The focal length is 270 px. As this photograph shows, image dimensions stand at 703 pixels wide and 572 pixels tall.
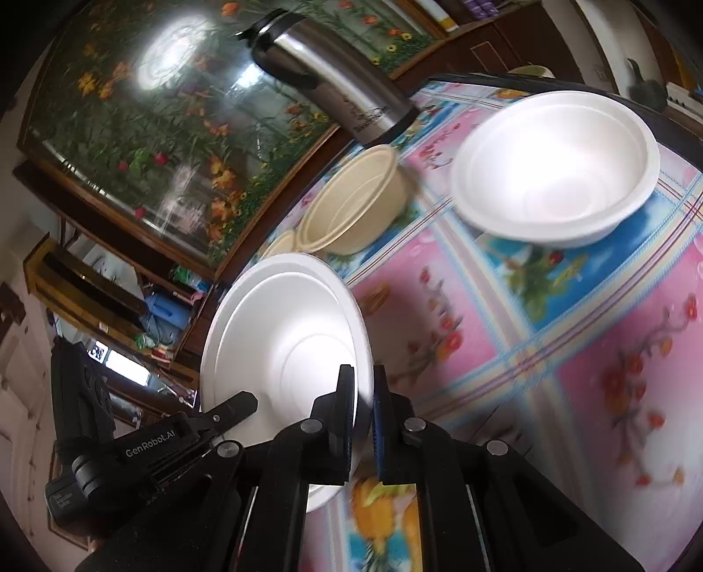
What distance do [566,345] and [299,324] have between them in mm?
164

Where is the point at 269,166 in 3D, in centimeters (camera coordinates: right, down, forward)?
(-44.4, -68.1, 117.6)

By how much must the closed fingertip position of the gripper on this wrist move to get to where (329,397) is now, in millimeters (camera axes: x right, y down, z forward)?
(-12, -1, -31)

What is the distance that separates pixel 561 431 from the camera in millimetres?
82

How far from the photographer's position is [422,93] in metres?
0.406

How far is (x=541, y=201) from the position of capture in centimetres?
13.8

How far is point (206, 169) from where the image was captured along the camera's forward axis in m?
1.092

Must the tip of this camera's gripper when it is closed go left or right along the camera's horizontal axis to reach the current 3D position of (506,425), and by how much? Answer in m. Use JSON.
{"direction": "right", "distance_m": 0.068}

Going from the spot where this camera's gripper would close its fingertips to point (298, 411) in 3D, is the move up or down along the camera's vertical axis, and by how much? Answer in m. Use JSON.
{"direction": "down", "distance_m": 0.041}

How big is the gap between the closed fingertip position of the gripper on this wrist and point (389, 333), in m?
0.068

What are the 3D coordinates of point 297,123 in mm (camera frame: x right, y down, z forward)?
(-288, -845, 1051)

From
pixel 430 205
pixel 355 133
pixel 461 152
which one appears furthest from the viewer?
pixel 355 133

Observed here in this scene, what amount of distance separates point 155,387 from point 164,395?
1.586 ft

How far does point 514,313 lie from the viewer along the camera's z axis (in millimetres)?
128

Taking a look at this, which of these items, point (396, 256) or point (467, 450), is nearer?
point (467, 450)

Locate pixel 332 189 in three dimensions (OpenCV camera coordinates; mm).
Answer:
(-33, -145, 326)

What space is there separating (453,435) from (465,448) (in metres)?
0.058

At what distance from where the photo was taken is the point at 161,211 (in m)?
1.185

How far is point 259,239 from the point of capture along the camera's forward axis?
134.0cm

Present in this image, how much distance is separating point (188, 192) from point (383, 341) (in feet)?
4.836

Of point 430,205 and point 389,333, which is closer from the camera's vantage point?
point 389,333

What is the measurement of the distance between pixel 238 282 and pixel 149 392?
402.7 cm

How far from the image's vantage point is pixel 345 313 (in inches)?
4.58

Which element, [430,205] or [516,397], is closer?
[516,397]

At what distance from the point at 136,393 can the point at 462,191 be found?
13.718ft

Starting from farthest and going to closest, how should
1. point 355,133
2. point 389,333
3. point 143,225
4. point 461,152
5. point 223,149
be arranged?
point 143,225 > point 223,149 > point 355,133 > point 389,333 > point 461,152

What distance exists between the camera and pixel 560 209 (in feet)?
0.411
